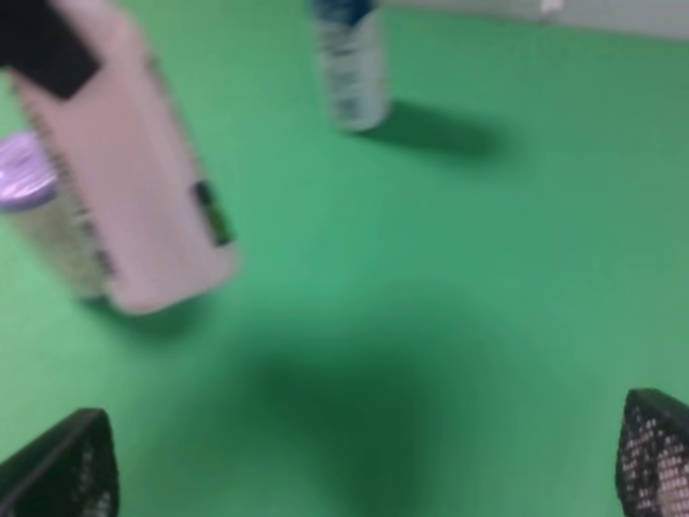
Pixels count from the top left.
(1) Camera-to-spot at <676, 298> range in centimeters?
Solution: 41.0
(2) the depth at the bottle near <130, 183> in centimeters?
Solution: 24.2
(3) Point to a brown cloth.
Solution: not found
